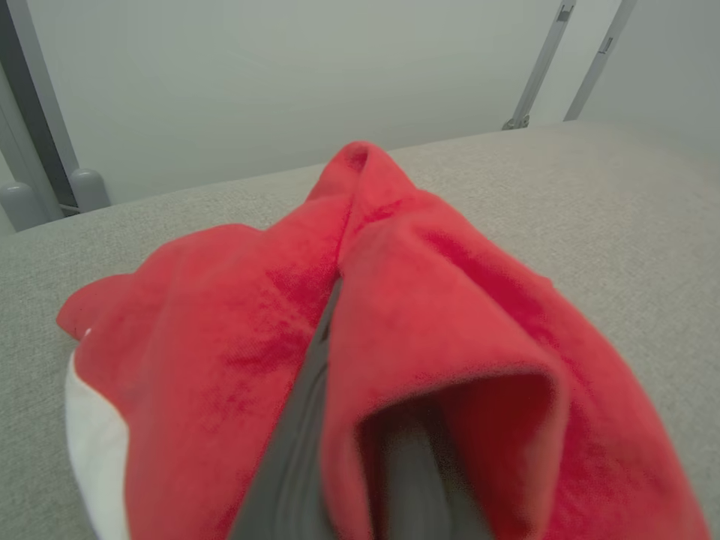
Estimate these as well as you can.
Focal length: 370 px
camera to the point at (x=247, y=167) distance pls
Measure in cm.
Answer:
I'd estimate 65.6cm.
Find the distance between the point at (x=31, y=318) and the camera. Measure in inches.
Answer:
About 7.6in from the camera.
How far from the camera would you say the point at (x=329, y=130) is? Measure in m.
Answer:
Roughly 0.708m from the viewpoint.
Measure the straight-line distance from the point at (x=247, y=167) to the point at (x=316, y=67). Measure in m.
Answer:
Roughly 0.209m in a straight line.
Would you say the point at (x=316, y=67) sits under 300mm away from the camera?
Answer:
No
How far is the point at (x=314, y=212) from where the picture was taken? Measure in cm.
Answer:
Roughly 10.6cm from the viewpoint.
